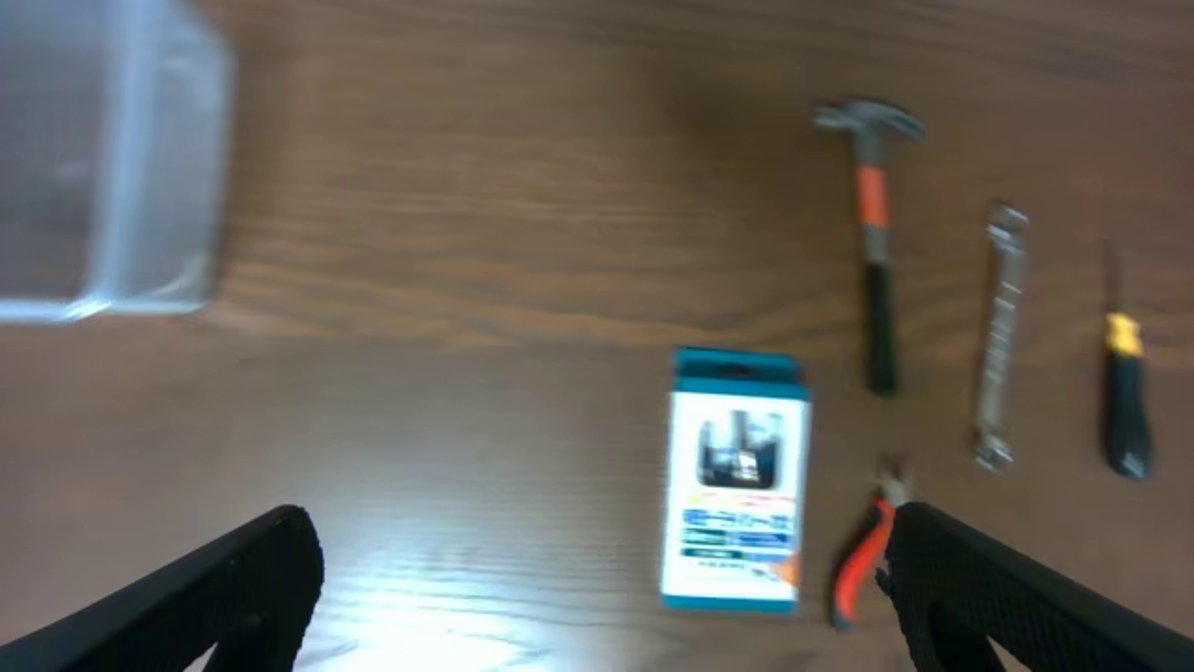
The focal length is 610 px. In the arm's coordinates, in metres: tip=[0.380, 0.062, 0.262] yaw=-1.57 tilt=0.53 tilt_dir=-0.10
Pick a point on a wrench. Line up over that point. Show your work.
Wrench: pixel (1004, 221)
Where the gripper would land: (567, 434)
Error right in the image ≈ 0.279 m
Error up in the image ≈ 0.137 m
Image right, in the arm's axes = (cos(yaw), sin(yaw)) = (cos(-1.57), sin(-1.57)) = (0.001, -1.000)
Image up, in the arm's axes = (-sin(yaw), cos(yaw)) = (1.000, 0.001)
Move = error right × image right + error up × image up = 0.279 × (0.001, -1.000) + 0.137 × (1.000, 0.001) = (0.137, -0.279) m
New position = tip + move = (0.380, 0.062) + (0.137, -0.279) = (0.517, -0.217) m
Distance to move = √(0.137² + (-0.279)²) = 0.311 m
Lined up to begin with (within 0.02 m)? 0.311 ≥ 0.02, so no
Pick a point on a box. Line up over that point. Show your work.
Box: pixel (739, 394)
Where the gripper would land: (567, 434)
Error right in the image ≈ 0.099 m
Error up in the image ≈ 0.025 m
Image right, in the arm's axes = (cos(yaw), sin(yaw)) = (cos(-1.57), sin(-1.57)) = (0.001, -1.000)
Image up, in the arm's axes = (-sin(yaw), cos(yaw)) = (1.000, 0.001)
Move = error right × image right + error up × image up = 0.099 × (0.001, -1.000) + 0.025 × (1.000, 0.001) = (0.025, -0.099) m
New position = tip + move = (0.380, 0.062) + (0.025, -0.099) = (0.405, -0.037) m
Distance to move = √(0.025² + (-0.099)²) = 0.102 m
Lined up to begin with (within 0.02 m)? 0.102 ≥ 0.02, so no
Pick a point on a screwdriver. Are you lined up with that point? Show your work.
Screwdriver: pixel (1125, 422)
Where the gripper would land: (567, 434)
Error right in the image ≈ 0.345 m
Error up in the image ≈ 0.009 m
Image right, in the arm's axes = (cos(yaw), sin(yaw)) = (cos(-1.57), sin(-1.57)) = (0.001, -1.000)
Image up, in the arm's axes = (-sin(yaw), cos(yaw)) = (1.000, 0.001)
Move = error right × image right + error up × image up = 0.345 × (0.001, -1.000) + 0.009 × (1.000, 0.001) = (0.009, -0.345) m
New position = tip + move = (0.380, 0.062) + (0.009, -0.345) = (0.389, -0.283) m
Distance to move = √(0.009² + (-0.345)²) = 0.345 m
Lined up (within 0.02 m)? 0.345 ≥ 0.02, so no
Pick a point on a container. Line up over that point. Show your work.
Container: pixel (105, 267)
Where the gripper would land: (567, 434)
Error right in the image ≈ -0.205 m
Error up in the image ≈ 0.077 m
Image right, in the arm's axes = (cos(yaw), sin(yaw)) = (cos(-1.57), sin(-1.57)) = (0.001, -1.000)
Image up, in the arm's axes = (-sin(yaw), cos(yaw)) = (1.000, 0.001)
Move = error right × image right + error up × image up = -0.205 × (0.001, -1.000) + 0.077 × (1.000, 0.001) = (0.077, 0.205) m
New position = tip + move = (0.380, 0.062) + (0.077, 0.205) = (0.457, 0.267) m
Distance to move = √(0.077² + 0.205²) = 0.219 m
Lined up to begin with (within 0.02 m)? 0.219 ≥ 0.02, so no
